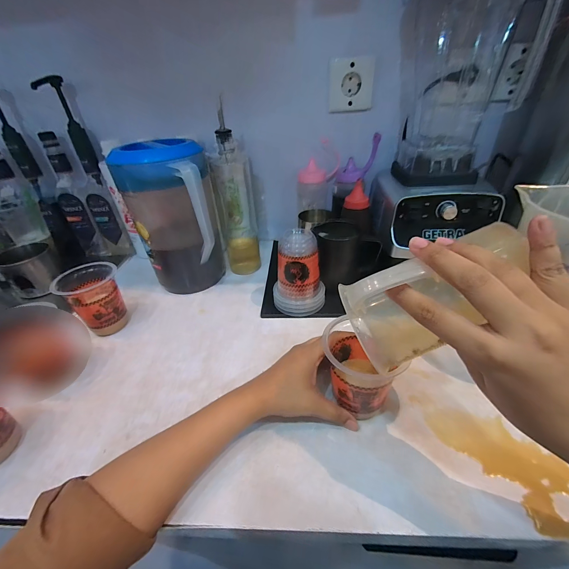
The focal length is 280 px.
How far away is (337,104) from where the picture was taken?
0.564 meters

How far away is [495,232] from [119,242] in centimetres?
74.8

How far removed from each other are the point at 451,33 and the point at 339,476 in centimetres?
68.2

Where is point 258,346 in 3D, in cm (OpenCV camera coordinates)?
(-4.1, 9.8, 43.5)

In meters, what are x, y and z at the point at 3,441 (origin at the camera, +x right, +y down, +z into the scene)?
(-0.316, 0.176, 0.311)

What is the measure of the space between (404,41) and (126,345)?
2.376 feet

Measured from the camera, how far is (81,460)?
31.4 cm

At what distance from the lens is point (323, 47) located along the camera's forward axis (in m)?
0.522

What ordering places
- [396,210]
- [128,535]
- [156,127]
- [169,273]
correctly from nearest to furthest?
1. [128,535]
2. [396,210]
3. [169,273]
4. [156,127]

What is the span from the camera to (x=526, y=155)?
0.496 meters

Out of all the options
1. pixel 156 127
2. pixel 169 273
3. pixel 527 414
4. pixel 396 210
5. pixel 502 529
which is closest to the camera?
pixel 527 414

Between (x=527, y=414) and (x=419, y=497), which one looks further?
(x=419, y=497)

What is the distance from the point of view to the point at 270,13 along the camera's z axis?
516 mm

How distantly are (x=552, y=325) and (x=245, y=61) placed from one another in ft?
2.152

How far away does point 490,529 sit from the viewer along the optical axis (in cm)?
24.6

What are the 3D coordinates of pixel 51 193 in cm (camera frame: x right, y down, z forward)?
(-56.5, -22.1, 67.0)

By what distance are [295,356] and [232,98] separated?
54.4cm

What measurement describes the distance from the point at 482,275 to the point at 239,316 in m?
0.388

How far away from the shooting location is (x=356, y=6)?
48.3 centimetres

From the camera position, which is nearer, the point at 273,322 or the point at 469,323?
the point at 469,323

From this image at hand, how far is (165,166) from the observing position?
419 mm

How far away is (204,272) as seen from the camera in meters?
0.574

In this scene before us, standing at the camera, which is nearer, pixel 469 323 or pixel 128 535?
pixel 469 323
